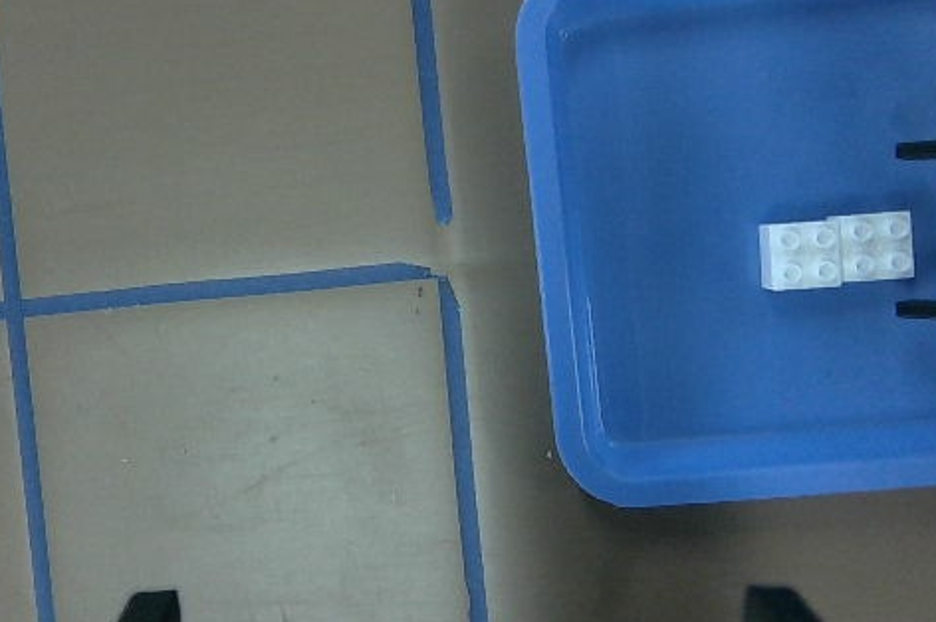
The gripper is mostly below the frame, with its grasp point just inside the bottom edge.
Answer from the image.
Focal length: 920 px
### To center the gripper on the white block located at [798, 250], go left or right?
right

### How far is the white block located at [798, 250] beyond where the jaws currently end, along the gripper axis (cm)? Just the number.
28.5

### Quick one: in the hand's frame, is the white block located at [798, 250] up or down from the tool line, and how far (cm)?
up 3.5

